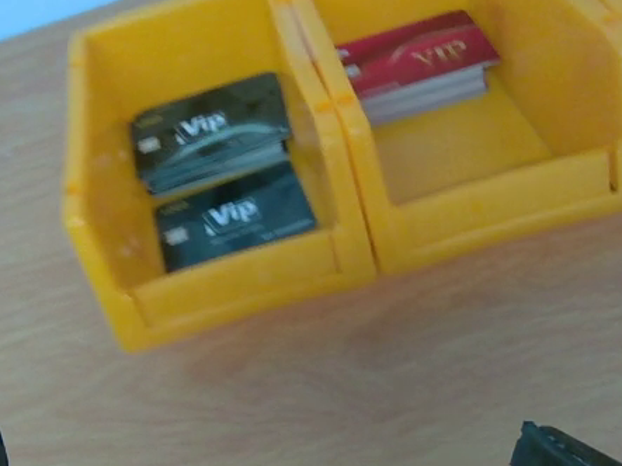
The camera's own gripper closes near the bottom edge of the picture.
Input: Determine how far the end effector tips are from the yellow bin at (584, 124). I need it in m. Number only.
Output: 0.233
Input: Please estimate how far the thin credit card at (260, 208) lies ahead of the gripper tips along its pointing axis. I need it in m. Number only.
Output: 0.218
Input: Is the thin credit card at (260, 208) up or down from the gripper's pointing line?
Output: down
